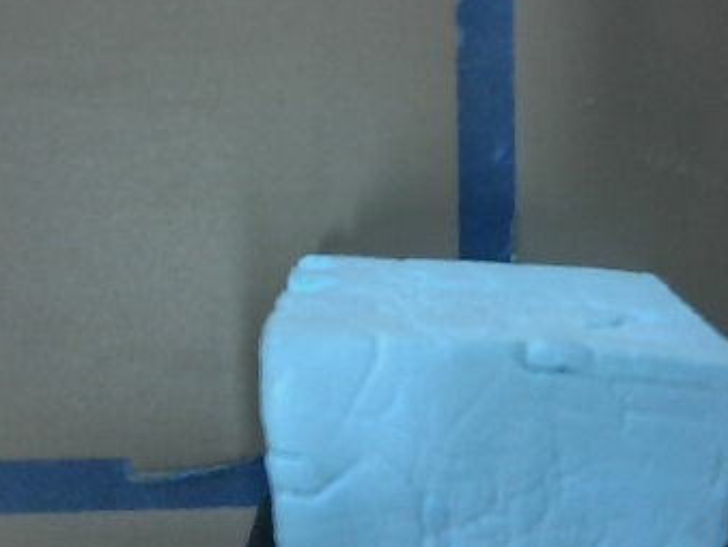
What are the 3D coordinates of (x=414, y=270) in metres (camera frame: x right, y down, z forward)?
(0.008, -0.001, 0.156)

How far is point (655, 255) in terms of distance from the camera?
0.584 feet

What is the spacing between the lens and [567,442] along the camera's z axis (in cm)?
12.6

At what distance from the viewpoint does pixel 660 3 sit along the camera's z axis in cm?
17.1

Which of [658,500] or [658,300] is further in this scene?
[658,300]

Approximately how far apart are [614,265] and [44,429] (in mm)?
108

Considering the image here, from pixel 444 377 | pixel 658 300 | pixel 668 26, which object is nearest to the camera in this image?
pixel 444 377

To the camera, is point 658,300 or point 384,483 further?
point 658,300

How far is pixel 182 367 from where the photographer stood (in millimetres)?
185

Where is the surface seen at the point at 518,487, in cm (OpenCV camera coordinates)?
(1.9, 2.7, 12.7)

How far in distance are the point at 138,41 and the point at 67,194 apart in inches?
1.20

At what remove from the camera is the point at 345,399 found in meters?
0.126

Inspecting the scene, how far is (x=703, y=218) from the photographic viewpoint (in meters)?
0.177

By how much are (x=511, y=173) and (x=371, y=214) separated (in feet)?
0.086

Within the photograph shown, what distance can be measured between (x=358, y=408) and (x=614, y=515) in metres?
0.035

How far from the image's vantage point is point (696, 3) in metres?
0.171

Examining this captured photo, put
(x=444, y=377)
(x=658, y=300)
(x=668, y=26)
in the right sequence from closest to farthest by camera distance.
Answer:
(x=444, y=377) → (x=658, y=300) → (x=668, y=26)

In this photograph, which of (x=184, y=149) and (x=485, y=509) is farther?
(x=184, y=149)

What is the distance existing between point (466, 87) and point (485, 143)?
0.011m

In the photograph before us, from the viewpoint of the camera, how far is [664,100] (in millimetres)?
174

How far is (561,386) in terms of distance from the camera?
0.125m

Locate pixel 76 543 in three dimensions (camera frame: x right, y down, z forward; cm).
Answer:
(-5.3, 4.9, 19.0)

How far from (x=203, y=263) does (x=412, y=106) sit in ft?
0.155
